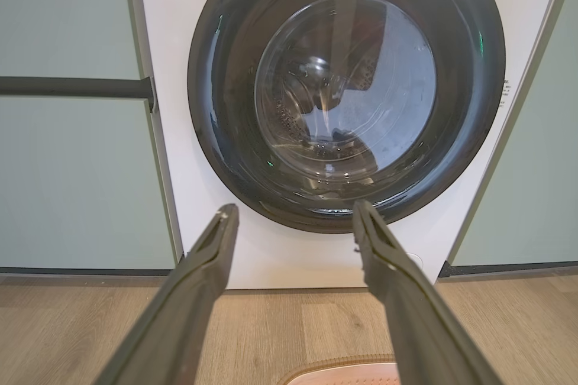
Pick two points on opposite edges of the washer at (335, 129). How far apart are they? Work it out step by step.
Physical size ≈ 59.9 cm
Edges: (162, 129), (501, 129)
Size in the image = 501 - 162 = 339 px
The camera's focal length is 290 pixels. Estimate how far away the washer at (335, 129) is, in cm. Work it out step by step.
Depth = focal length × physical size / size in the image = 290 × 59.9 / 339 = 51.2 cm
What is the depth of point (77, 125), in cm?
46.3
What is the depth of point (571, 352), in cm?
62.2
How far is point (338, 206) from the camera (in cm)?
54.9
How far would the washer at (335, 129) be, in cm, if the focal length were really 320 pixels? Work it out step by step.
Depth = focal length × physical size / size in the image = 320 × 59.9 / 339 = 56.5 cm
